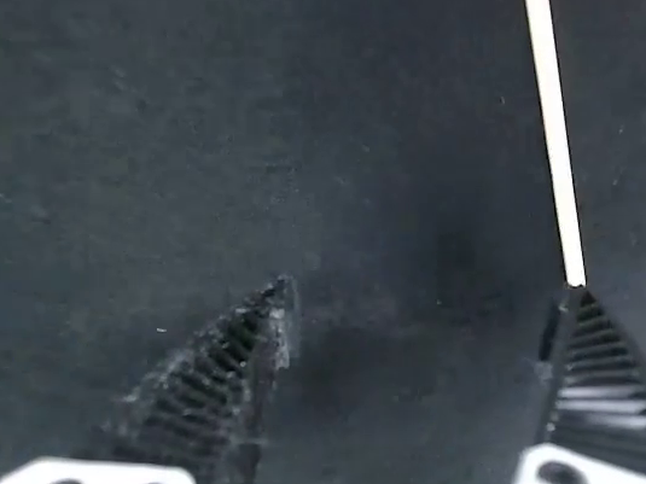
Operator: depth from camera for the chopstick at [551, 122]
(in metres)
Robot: about 0.176 m
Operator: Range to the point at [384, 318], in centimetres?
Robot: about 18.7 cm
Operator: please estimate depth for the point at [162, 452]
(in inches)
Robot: about 3.4 in
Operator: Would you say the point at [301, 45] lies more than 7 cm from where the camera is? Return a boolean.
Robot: true
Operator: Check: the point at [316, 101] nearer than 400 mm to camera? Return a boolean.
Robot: true
